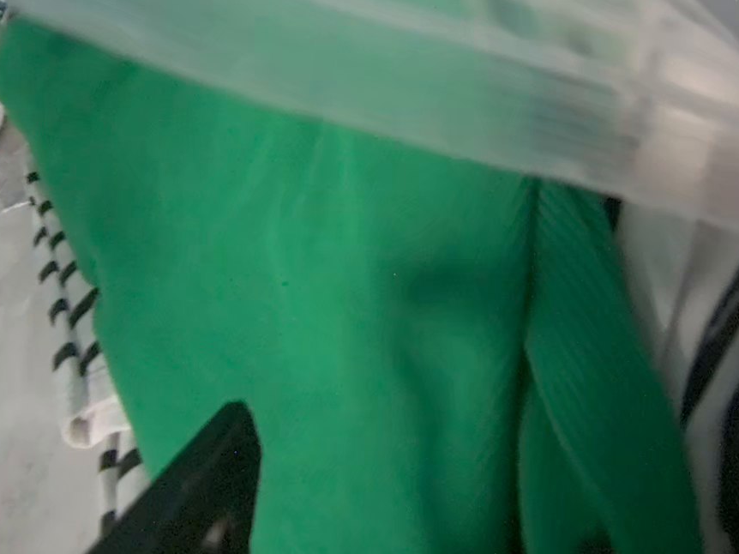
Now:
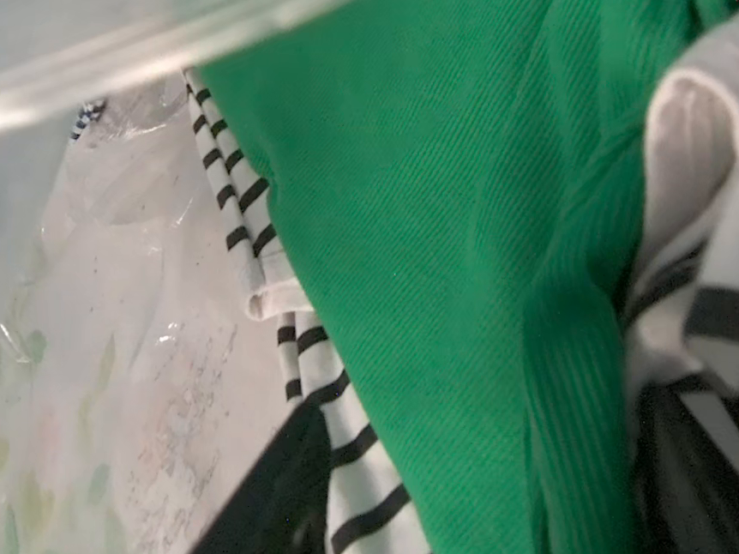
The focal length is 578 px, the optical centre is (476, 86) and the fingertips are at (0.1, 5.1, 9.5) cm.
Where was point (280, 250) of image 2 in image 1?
[104, 366]
